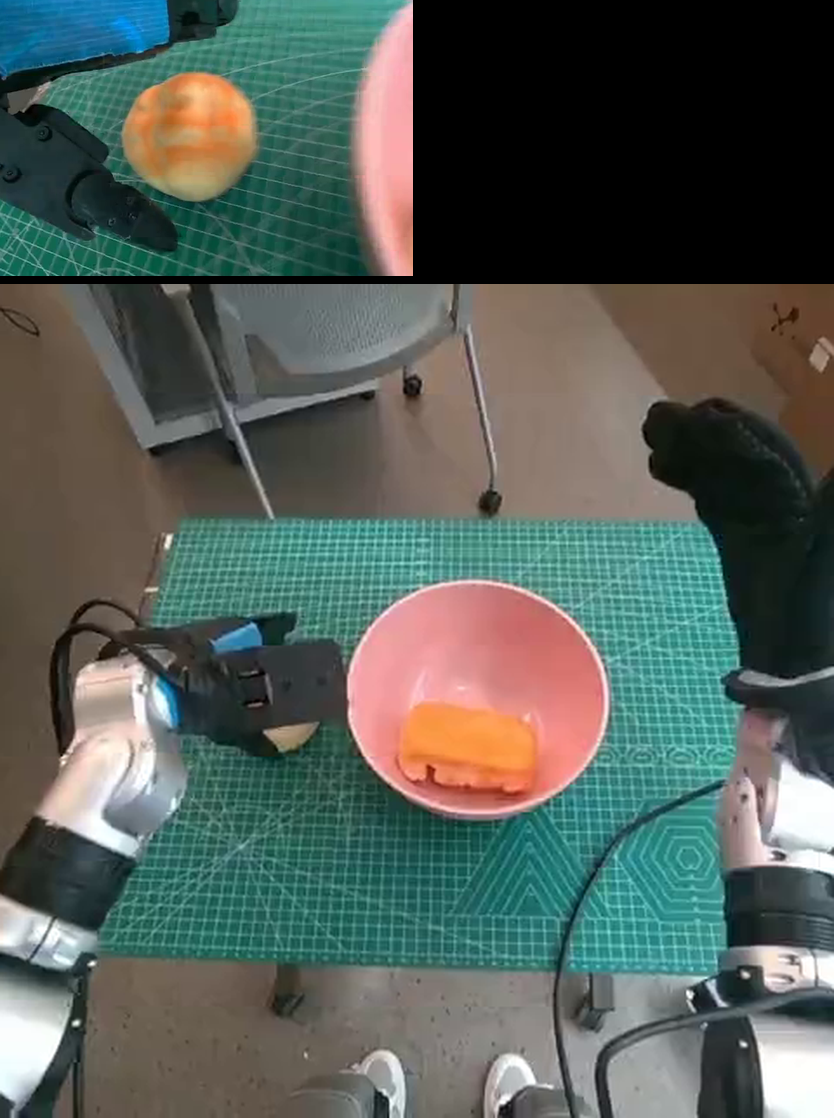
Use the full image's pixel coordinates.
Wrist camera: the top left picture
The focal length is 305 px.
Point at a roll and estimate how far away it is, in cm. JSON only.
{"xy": [190, 136], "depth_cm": 15.2}
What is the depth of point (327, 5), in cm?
23.6
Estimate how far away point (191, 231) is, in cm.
17.3
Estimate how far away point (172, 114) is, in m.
0.16
